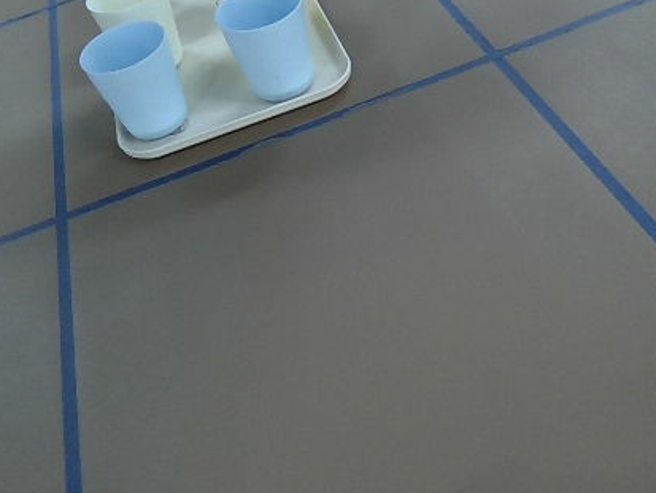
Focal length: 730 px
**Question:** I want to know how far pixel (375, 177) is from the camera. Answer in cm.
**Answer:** 57 centimeters

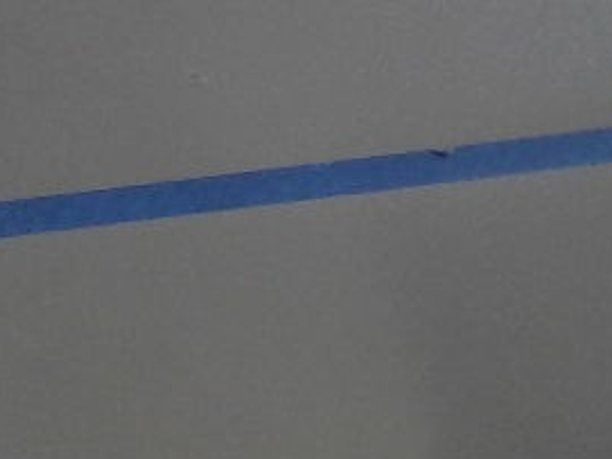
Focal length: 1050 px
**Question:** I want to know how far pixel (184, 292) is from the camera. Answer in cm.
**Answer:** 26 centimeters

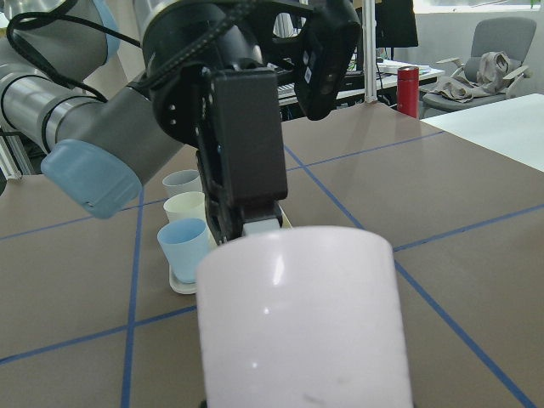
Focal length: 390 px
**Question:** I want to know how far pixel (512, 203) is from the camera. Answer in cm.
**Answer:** 70 centimeters

